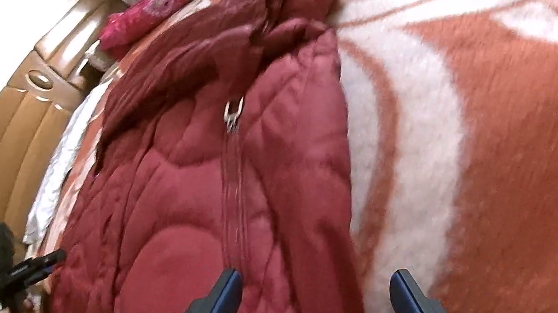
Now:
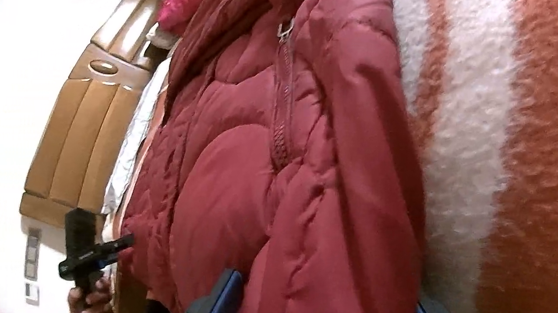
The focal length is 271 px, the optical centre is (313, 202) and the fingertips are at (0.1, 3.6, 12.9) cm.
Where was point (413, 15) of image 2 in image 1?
[365, 130]
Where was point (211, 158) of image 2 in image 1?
[161, 259]
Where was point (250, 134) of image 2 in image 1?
[202, 244]
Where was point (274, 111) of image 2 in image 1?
[225, 222]
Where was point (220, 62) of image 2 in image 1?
[160, 125]
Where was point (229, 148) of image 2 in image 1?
[181, 255]
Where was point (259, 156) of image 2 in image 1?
[214, 274]
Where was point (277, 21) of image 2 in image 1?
[225, 99]
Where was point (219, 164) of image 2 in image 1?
[171, 270]
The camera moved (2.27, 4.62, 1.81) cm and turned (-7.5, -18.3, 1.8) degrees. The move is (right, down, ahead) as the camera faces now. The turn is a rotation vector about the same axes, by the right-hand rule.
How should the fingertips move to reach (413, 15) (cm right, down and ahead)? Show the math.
Same point in image 1: (365, 130)
Lens distortion: too large to triangulate
Depth by eye: about 12.9 cm
Right of the camera: about 6.2 cm
Down from the camera: about -11.7 cm
From the fingertips = (right, down, depth) - fingertips = (6.2, -11.7, 12.9) - (0.1, 3.6, 12.9) = (6.1, -15.3, 0.0) cm
If I closed now, would that point be between the fingertips? no
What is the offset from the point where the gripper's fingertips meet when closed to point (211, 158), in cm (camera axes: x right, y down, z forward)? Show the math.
Same point in image 1: (161, 259)
Lens distortion: too large to triangulate
Depth by eye: about 16.9 cm
Right of the camera: about -6.8 cm
Down from the camera: about -2.9 cm
From the fingertips = (right, down, depth) - fingertips = (-6.8, -2.9, 16.9) - (0.1, 3.6, 12.9) = (-6.9, -6.5, 4.0) cm
If I closed now, would that point be between the fingertips? no
